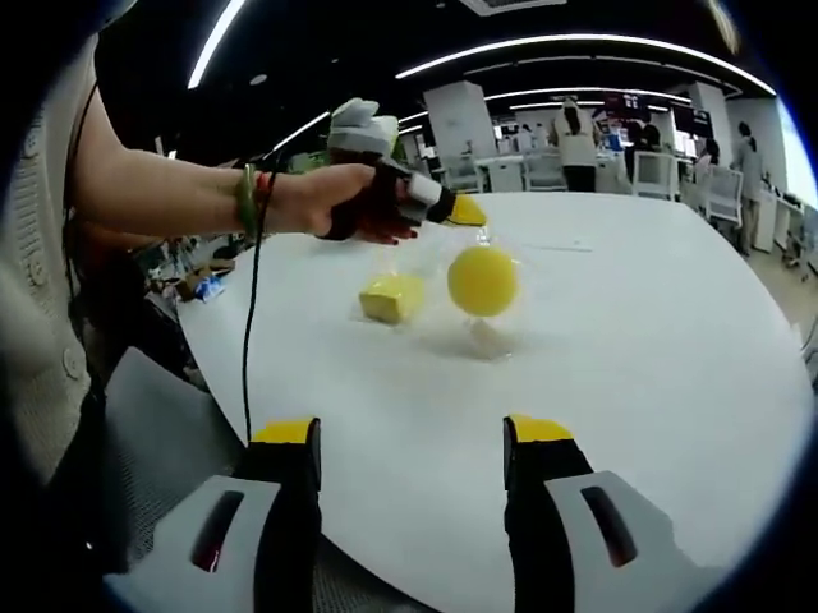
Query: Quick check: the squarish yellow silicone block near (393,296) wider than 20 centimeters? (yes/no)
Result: no
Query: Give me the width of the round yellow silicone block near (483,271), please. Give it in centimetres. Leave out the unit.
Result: 7.6
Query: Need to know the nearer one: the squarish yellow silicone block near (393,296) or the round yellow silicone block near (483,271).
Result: round yellow silicone block
